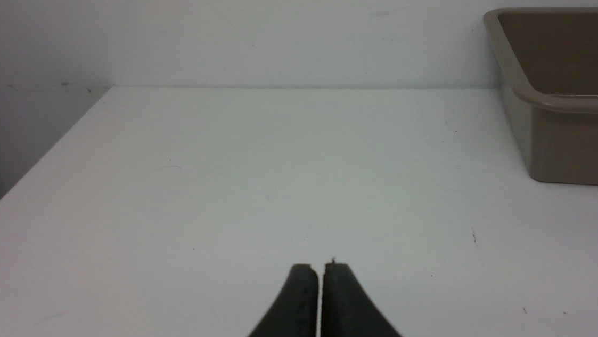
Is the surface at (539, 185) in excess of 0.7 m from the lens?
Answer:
No
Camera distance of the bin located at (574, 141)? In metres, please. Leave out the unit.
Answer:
0.366
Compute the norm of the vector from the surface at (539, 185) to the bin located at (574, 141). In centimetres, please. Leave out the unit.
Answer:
5.7
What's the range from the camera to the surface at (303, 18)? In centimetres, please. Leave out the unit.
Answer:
53.8
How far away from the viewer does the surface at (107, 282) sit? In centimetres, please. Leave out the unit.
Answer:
34.5
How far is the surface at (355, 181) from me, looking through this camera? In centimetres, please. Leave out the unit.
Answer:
43.0
